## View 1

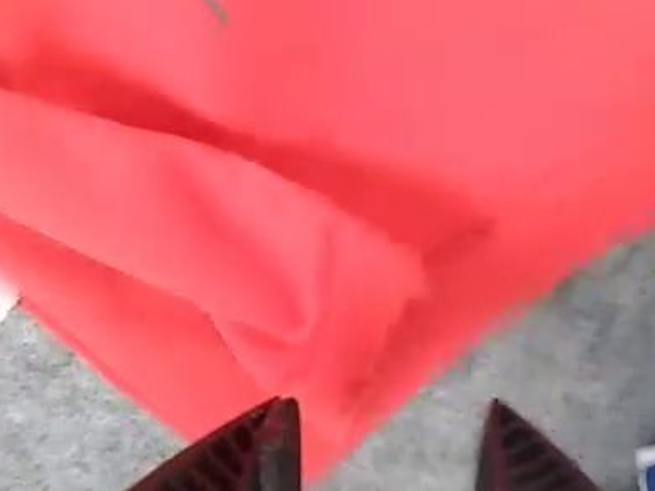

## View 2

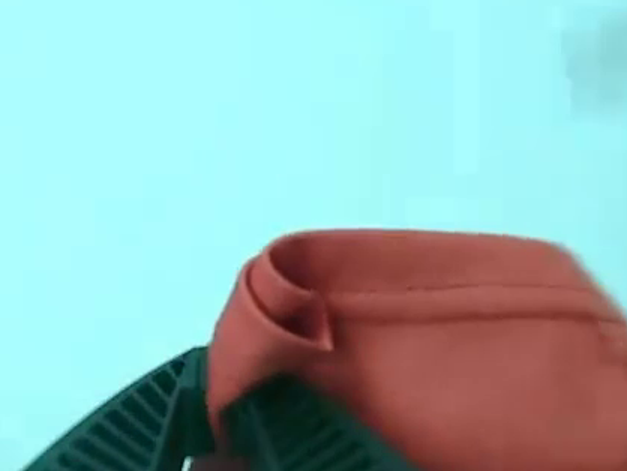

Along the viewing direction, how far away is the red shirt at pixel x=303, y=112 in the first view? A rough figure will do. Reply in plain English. The red shirt at pixel x=303, y=112 in the first view is at a depth of 159 mm.
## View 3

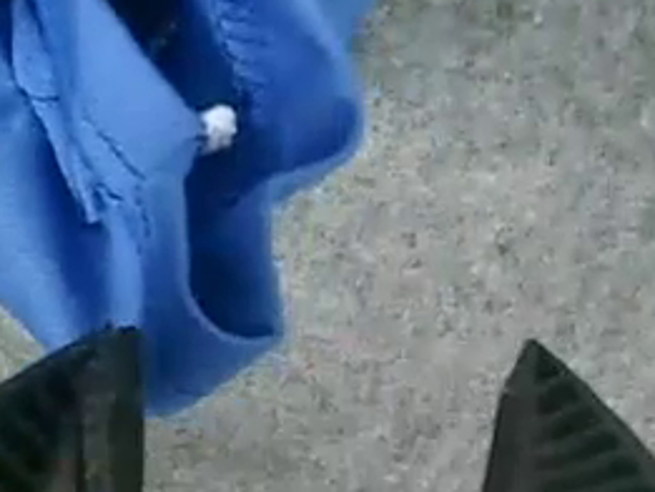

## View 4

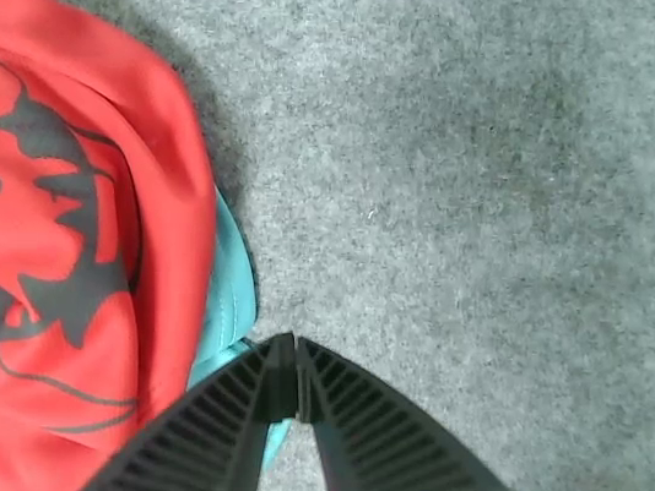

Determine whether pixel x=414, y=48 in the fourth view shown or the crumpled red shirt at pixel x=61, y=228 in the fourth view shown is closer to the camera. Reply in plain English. Out of pixel x=414, y=48 in the fourth view shown and the crumpled red shirt at pixel x=61, y=228 in the fourth view shown, closest to the camera is the crumpled red shirt at pixel x=61, y=228 in the fourth view shown.
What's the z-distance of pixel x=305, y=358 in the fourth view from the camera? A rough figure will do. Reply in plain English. Pixel x=305, y=358 in the fourth view sits 122 mm from the camera.
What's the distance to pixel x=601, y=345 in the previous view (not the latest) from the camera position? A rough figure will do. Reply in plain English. The camera depth at pixel x=601, y=345 in the previous view (not the latest) is 253 mm.
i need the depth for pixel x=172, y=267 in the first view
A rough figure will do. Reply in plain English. Pixel x=172, y=267 in the first view is at a depth of 164 mm.
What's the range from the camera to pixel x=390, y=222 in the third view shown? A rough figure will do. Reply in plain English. The distance from the camera to pixel x=390, y=222 in the third view shown is 236 mm.
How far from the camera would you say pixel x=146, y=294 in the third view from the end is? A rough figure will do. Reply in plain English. The z-distance from the camera to pixel x=146, y=294 in the third view from the end is 524 mm.
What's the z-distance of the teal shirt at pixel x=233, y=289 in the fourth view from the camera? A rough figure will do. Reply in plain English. The z-distance from the camera to the teal shirt at pixel x=233, y=289 in the fourth view is 223 mm.
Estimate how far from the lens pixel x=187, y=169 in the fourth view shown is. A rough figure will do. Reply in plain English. Pixel x=187, y=169 in the fourth view shown is at a depth of 199 mm.
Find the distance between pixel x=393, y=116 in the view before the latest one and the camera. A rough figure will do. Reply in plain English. The camera depth at pixel x=393, y=116 in the view before the latest one is 227 mm.
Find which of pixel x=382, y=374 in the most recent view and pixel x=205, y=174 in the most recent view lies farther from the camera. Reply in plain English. When pixel x=382, y=374 in the most recent view and pixel x=205, y=174 in the most recent view are compared by camera distance, the farther is pixel x=382, y=374 in the most recent view.
